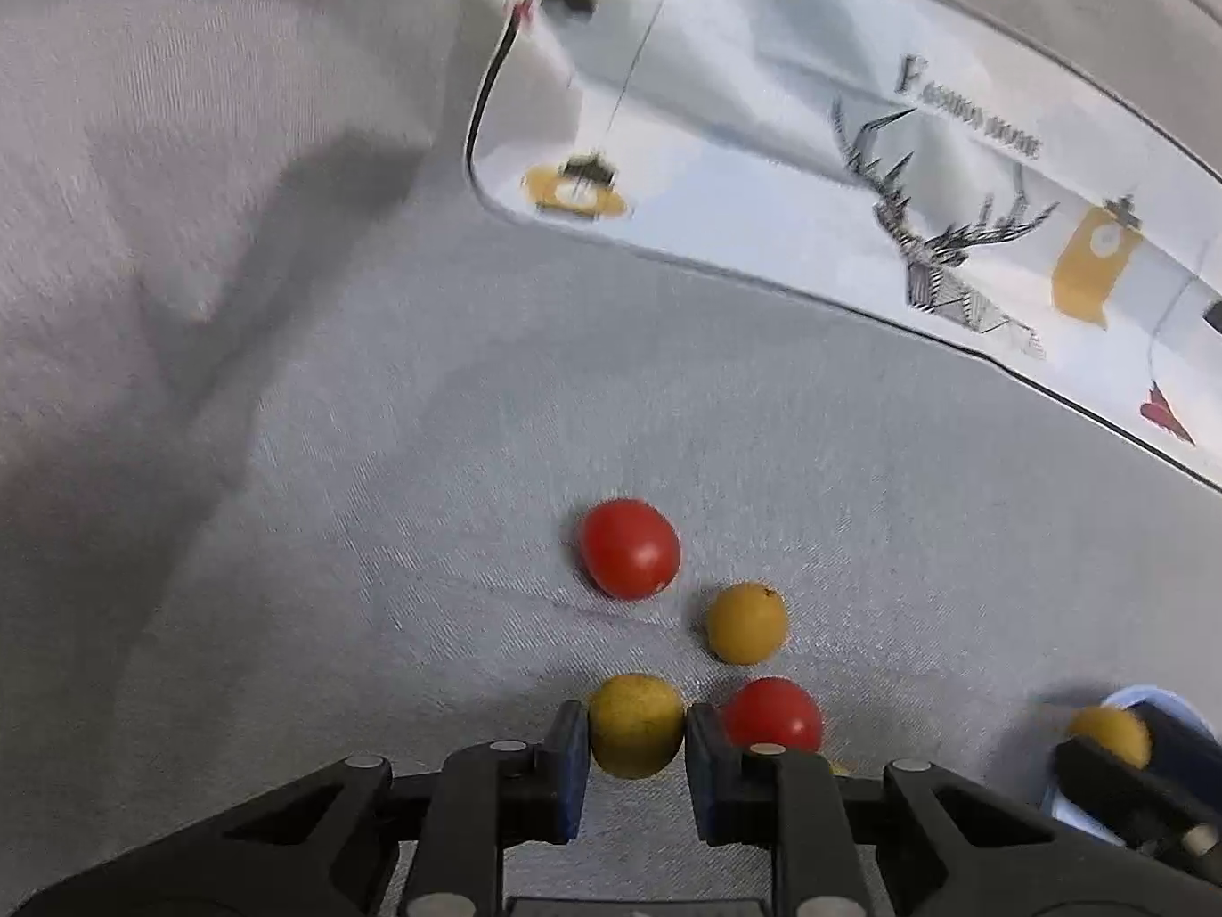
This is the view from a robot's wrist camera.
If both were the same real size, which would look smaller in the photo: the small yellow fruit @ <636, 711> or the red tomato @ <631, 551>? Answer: The red tomato.
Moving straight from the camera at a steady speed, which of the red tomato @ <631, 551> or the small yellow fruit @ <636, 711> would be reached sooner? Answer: The small yellow fruit.
